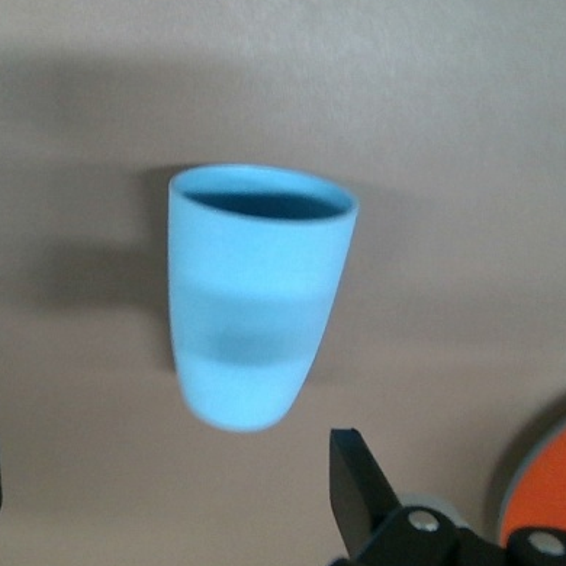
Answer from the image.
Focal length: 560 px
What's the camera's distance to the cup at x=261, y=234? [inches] Approximately 8.0 in
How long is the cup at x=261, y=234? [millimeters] Approximately 120 mm
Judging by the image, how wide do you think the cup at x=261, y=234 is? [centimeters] Approximately 6.7 cm
